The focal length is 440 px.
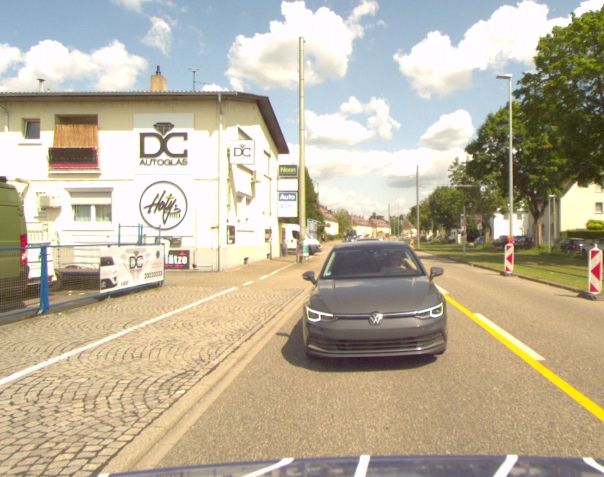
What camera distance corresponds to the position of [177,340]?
7254mm

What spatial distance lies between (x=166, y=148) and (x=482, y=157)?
2757 centimetres

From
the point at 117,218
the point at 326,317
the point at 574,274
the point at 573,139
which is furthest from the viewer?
the point at 573,139

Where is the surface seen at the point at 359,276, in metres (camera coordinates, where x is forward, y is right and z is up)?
(7.91, 1.12, -0.71)

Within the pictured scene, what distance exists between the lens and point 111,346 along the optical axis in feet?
22.9

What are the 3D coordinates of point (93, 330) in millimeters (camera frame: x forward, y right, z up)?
(8146, -3491, -1584)

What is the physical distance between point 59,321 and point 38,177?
42.6 feet

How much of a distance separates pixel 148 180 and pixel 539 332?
16.4 metres

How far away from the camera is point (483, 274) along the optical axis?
17.1m

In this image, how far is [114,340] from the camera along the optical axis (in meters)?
7.33

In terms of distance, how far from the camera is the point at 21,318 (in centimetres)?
841

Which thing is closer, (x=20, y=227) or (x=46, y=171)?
(x=20, y=227)

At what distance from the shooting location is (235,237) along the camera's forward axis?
1971cm

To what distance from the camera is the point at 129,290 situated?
11.6 m

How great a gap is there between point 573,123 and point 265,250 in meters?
17.9

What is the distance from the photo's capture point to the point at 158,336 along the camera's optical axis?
7.56 m

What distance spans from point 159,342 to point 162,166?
13.0 m

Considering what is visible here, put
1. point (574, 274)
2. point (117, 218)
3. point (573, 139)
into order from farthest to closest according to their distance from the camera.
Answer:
1. point (573, 139)
2. point (117, 218)
3. point (574, 274)

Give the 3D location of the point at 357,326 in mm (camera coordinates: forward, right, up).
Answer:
(4726, 647, -964)

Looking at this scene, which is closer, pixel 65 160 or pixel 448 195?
pixel 65 160

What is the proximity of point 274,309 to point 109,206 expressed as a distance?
12238mm

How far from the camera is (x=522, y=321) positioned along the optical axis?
7.54m

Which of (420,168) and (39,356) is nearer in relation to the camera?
(39,356)
